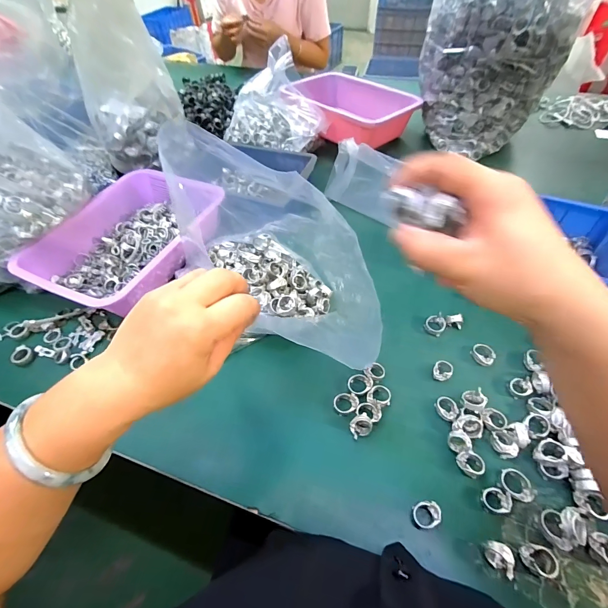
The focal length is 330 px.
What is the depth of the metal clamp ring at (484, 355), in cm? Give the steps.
Opposite edges: (470, 355), (496, 355)
Actual span ≈ 3.4 cm
Apparent span = 496 - 470 = 26 px
Depth = focal length * actual span / apparent span = 330 * 3.4 / 26 = 43.2 cm
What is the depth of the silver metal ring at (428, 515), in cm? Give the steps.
Opposite edges: (411, 514), (442, 514)
Actual span ≈ 3.2 cm
Apparent span = 442 - 411 = 31 px
Depth = focal length * actual span / apparent span = 330 * 3.2 / 31 = 34.1 cm
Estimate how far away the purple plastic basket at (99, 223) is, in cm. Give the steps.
Opposite edges: (56, 295), (208, 183)
Actual span ≈ 32.5 cm
Apparent span = sqrt((208 - 56)^2 + (295 - 183)^2) = 189 px
Depth = focal length * actual span / apparent span = 330 * 32.5 / 189 = 56.7 cm
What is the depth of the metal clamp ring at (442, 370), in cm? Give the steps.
Opposite edges: (442, 360), (442, 381)
Actual span ≈ 2.9 cm
Apparent span = 381 - 360 = 21 px
Depth = focal length * actual span / apparent span = 330 * 2.9 / 21 = 45.6 cm
